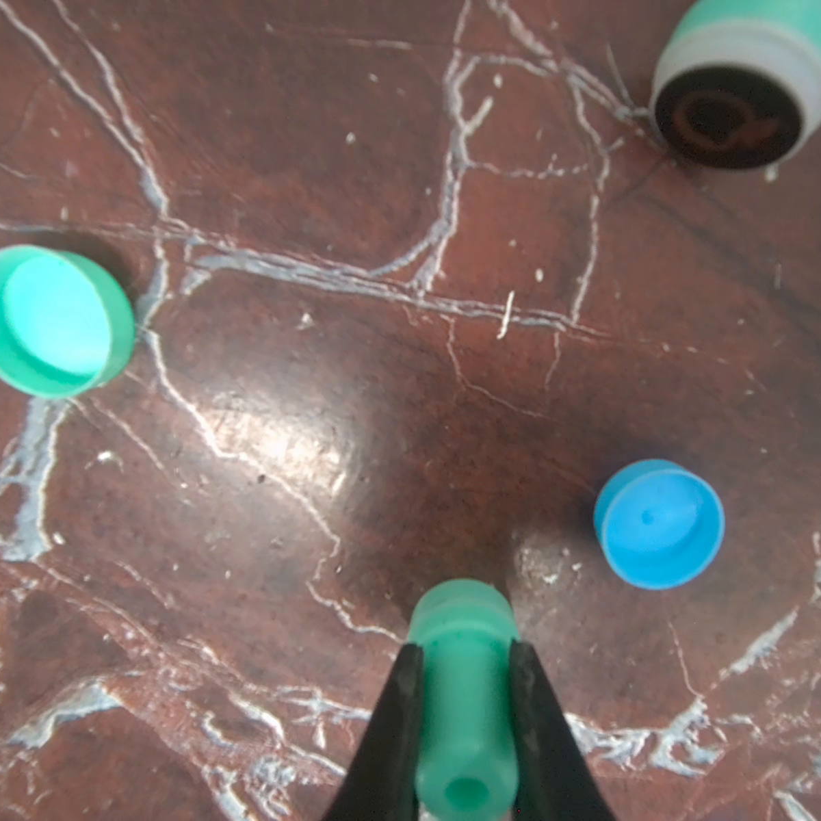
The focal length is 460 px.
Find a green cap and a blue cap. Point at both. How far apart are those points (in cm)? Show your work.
Green cap: pixel (49, 321), depth ≈ 9.2 cm
Blue cap: pixel (658, 524), depth ≈ 10.7 cm
Gap in the image plane ≈ 13.5 cm
Depth gap = 10.7 − 9.2 = 1.5 cm
Total distance = √(gap in the image plane² + depth gap²) = √(13.5² + 1.5²) = 13.6 cm
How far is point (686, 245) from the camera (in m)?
0.095
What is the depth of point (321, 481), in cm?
10.4
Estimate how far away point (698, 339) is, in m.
0.099
